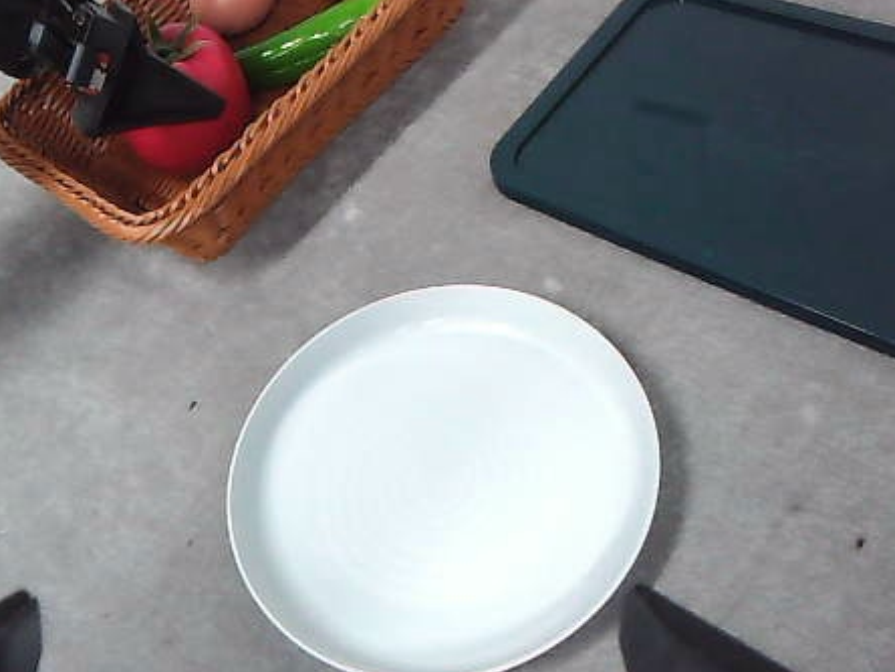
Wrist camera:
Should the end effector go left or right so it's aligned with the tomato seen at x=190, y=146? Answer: left
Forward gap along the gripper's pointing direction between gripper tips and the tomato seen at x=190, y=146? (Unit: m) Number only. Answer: 0.421
